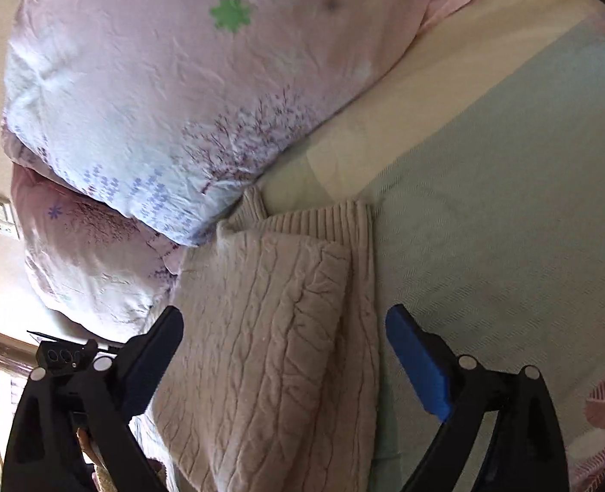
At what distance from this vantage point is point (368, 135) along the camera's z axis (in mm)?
154

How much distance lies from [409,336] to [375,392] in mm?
50

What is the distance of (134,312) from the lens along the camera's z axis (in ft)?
1.405

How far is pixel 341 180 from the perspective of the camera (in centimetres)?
16.7

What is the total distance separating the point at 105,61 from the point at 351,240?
0.202 meters

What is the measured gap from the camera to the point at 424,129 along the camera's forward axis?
0.128 meters

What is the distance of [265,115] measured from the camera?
17.0 centimetres

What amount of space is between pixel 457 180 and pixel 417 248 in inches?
1.59

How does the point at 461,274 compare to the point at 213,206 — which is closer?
the point at 461,274

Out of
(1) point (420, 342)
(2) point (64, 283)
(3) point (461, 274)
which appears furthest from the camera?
(2) point (64, 283)

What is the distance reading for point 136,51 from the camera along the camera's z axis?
0.108m

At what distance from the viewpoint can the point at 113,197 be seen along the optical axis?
236mm

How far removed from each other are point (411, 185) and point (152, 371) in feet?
0.478

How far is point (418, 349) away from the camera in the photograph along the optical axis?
8.3 centimetres

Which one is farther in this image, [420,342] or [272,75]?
[272,75]

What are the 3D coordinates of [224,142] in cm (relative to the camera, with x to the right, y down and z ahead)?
(-5.9, -7.9, 18.7)

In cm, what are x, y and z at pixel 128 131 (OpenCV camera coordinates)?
(-13.5, -9.0, 16.1)

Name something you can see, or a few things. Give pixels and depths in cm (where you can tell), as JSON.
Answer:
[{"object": "pastel patchwork bedspread", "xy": [479, 214], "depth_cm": 10.4}, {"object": "cream cable-knit sweater", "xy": [281, 344]}]
